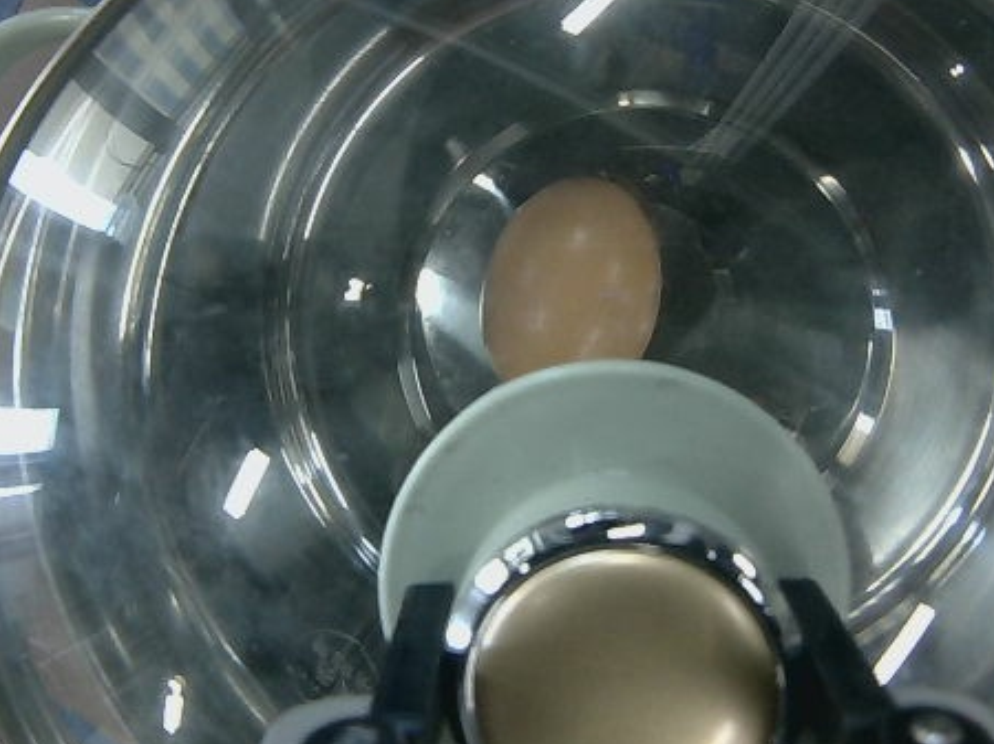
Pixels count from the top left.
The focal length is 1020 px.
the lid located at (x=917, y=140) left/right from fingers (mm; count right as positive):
82
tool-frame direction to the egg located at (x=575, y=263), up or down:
up
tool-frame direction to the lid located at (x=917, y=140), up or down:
up
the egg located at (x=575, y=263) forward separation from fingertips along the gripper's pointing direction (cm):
10
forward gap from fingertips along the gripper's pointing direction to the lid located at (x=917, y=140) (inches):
4
